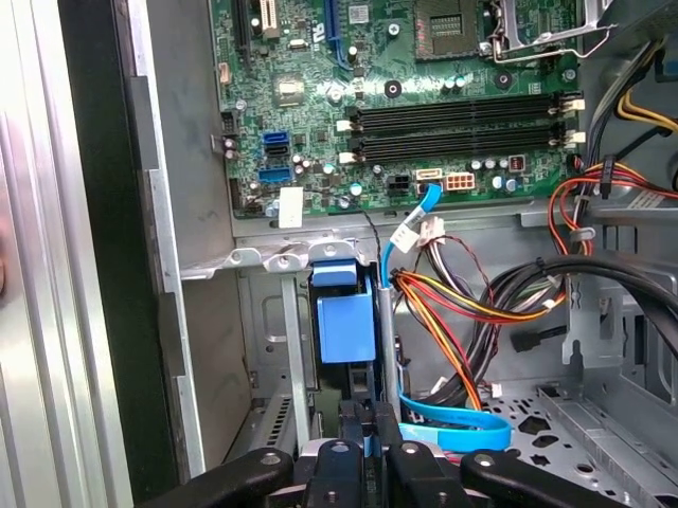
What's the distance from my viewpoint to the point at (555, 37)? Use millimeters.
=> 264 mm
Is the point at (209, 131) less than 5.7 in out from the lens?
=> nope
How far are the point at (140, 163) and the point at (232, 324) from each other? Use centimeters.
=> 16.9 cm
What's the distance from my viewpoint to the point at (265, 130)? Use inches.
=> 11.6 in
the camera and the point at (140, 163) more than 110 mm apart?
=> yep
